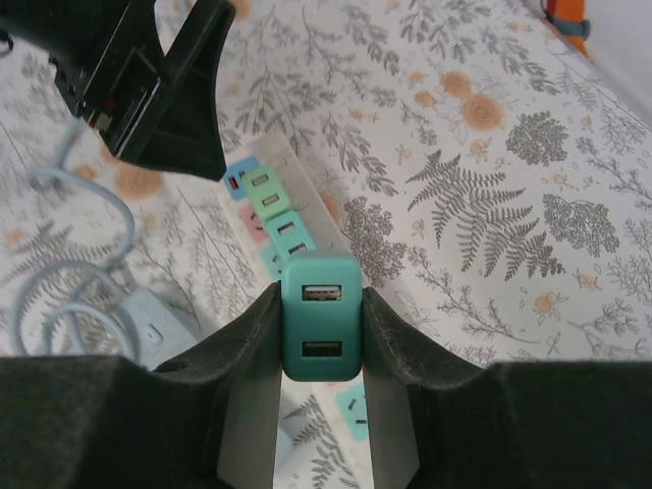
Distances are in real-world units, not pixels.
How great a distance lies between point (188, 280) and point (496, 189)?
0.292m

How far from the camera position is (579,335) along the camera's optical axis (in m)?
0.331

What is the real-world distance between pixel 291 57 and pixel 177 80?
246 millimetres

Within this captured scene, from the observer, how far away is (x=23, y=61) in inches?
16.78

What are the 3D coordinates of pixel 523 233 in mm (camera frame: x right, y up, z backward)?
(176, 8, -359)

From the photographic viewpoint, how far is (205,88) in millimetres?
229

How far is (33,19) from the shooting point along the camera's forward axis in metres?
0.184

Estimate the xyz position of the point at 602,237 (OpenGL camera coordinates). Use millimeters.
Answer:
(247, 5, -357)

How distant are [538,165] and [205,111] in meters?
0.307

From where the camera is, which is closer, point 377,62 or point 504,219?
point 504,219

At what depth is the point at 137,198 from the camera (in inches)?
14.77

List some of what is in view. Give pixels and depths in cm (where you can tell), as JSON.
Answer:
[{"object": "teal plug", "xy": [321, 330]}, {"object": "white power strip", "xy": [311, 209], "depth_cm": 33.6}]

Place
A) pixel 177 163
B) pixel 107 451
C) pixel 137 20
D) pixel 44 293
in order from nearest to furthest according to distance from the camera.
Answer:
pixel 107 451 → pixel 137 20 → pixel 177 163 → pixel 44 293

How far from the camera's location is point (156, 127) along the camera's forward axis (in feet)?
0.729

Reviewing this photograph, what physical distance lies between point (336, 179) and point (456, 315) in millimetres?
162

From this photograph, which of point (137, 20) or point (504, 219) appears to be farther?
point (504, 219)

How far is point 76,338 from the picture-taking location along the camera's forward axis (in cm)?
29.2

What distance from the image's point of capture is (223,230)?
1.194ft
